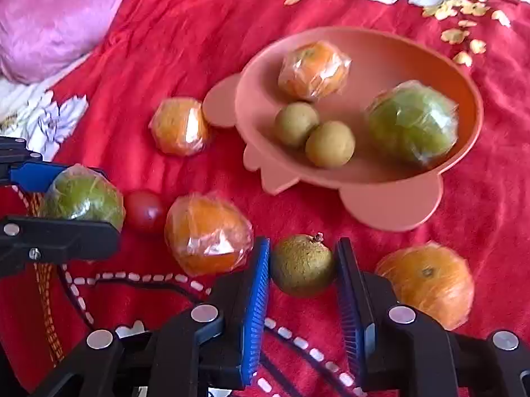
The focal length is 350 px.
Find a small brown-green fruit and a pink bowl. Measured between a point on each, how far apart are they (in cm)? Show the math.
Small brown-green fruit: pixel (302, 263), depth: about 10.9 cm
Pink bowl: pixel (466, 90), depth: about 18.9 cm
Offset across the image: about 12.5 cm
Depth offset = 18.9 - 10.9 = 8.0 cm
Total distance = sqrt(offset across the image^2 + depth offset^2) = sqrt(12.5^2 + 8.0^2) = 14.8 cm
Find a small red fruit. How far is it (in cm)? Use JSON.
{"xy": [145, 212], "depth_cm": 17.8}
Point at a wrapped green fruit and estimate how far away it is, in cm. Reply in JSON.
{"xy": [413, 123], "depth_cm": 16.2}
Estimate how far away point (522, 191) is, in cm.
15.2
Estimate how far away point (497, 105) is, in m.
0.20
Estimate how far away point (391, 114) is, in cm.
16.9
